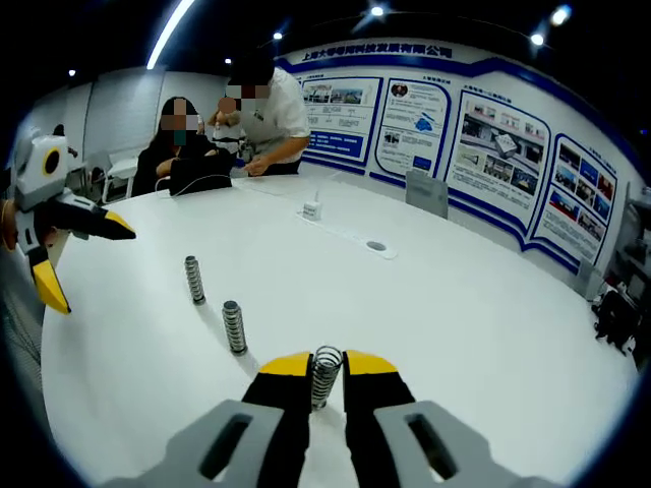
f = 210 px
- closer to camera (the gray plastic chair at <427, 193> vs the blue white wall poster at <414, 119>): The gray plastic chair.
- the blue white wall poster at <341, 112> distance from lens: 2.113 meters.
